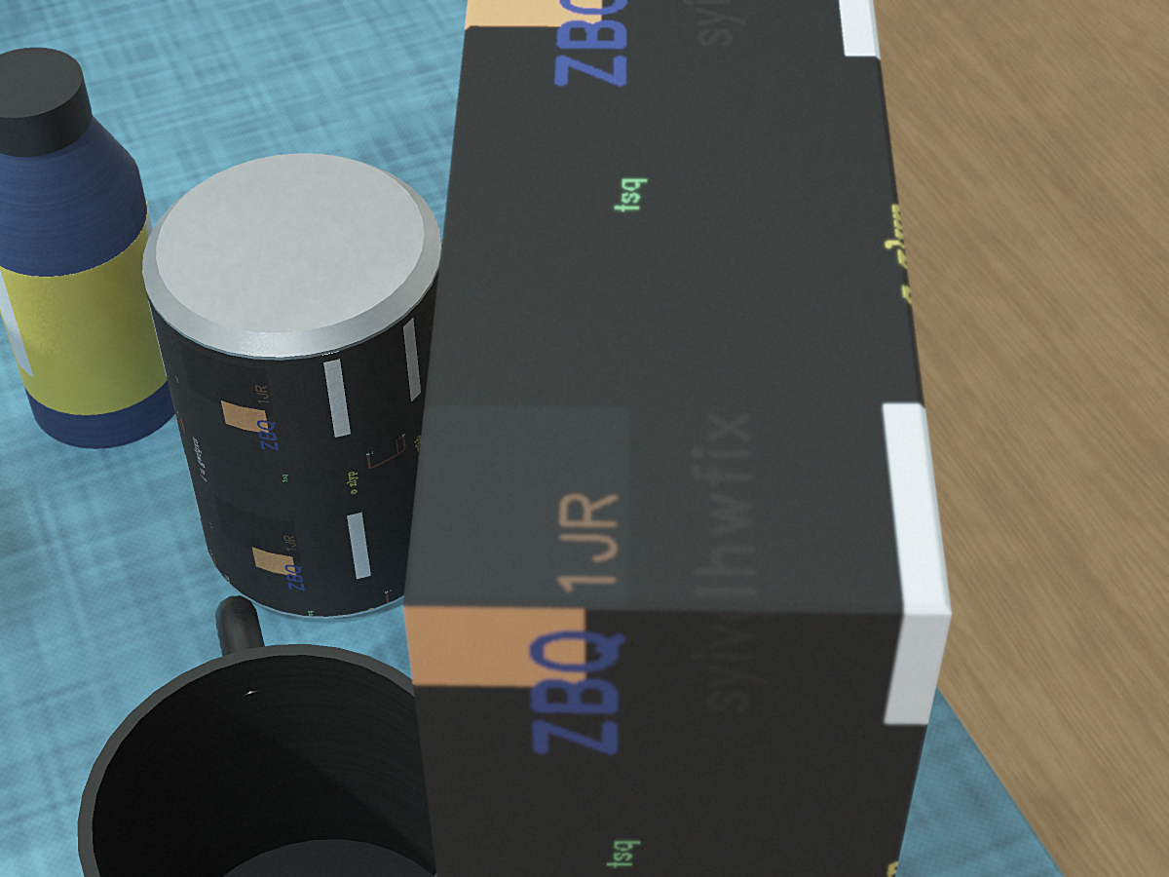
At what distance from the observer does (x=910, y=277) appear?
1.764 metres

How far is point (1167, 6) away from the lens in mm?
2037

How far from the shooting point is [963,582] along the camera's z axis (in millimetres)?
1530

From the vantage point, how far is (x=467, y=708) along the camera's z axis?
0.223 metres

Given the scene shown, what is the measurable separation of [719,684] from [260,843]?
0.960ft

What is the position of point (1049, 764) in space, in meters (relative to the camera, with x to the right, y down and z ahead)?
(0.336, 0.236, 1.418)

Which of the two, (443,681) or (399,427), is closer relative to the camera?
(443,681)

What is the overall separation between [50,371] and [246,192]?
105 mm

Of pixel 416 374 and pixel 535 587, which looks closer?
pixel 535 587

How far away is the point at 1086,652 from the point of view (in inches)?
58.43

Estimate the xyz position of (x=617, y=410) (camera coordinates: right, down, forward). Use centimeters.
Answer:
(0.4, -0.3, 22.7)

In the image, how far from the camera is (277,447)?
0.486m

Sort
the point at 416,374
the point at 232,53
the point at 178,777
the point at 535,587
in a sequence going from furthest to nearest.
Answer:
the point at 232,53 → the point at 416,374 → the point at 178,777 → the point at 535,587

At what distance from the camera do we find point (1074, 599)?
1518 millimetres

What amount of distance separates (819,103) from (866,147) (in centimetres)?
1.1

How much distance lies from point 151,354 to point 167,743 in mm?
168

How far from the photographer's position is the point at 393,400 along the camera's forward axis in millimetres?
487
